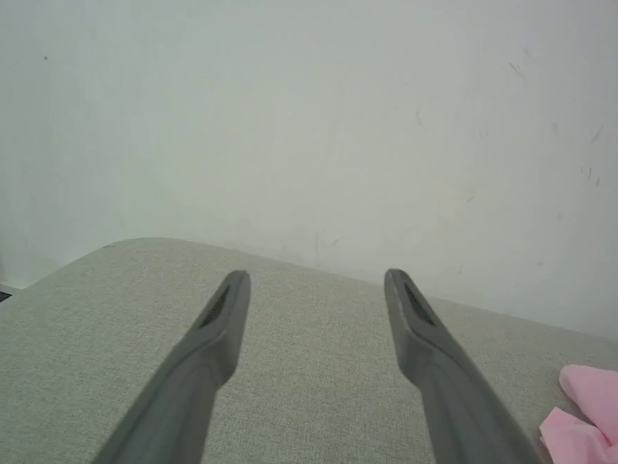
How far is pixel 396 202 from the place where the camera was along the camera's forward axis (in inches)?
22.66

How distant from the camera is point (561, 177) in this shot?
0.506 m

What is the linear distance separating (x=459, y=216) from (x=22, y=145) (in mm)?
824

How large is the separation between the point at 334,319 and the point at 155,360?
0.175 meters

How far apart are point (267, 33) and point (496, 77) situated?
0.343 m

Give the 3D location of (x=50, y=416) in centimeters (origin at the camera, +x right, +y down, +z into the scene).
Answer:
(-17.6, 12.6, 23.7)

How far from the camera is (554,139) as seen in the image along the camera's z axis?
0.489 m

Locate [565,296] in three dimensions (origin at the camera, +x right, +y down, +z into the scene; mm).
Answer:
(453, 115, 576)

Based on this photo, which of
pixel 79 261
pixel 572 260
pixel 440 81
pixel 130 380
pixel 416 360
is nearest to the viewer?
pixel 416 360

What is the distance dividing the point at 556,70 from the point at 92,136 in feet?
2.516

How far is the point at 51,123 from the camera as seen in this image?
645 millimetres

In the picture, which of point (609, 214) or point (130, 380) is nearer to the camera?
point (130, 380)

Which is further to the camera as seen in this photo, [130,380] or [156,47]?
[156,47]

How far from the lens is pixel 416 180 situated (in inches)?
21.84

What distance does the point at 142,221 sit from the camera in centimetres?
69.1

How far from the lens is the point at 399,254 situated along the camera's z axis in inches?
24.04

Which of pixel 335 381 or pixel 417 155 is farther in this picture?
pixel 417 155

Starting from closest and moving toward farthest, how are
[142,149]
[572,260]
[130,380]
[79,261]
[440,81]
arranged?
1. [130,380]
2. [79,261]
3. [440,81]
4. [572,260]
5. [142,149]

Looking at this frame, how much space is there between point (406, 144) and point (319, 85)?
163 mm

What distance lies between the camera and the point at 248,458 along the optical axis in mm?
222

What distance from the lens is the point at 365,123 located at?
0.538 metres

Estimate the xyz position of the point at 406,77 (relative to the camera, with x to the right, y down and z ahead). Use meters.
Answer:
(0.144, -0.229, 0.501)

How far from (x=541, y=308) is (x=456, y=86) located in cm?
42.0
